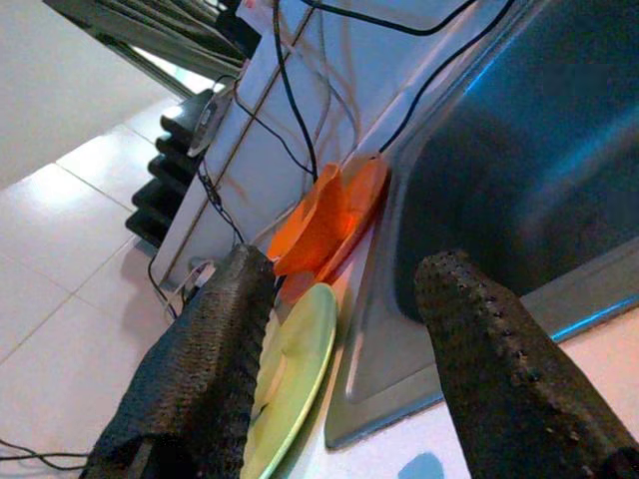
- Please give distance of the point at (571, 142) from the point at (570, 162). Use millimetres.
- 21 mm
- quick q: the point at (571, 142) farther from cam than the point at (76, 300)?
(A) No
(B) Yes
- (A)
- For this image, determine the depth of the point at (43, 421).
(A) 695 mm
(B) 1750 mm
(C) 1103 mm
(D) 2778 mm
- (A)
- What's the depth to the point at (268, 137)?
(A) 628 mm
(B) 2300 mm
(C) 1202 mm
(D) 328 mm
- (A)
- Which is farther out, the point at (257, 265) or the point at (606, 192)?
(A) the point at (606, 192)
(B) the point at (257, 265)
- (A)
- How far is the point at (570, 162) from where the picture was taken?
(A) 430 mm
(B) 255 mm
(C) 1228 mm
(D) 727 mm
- (A)
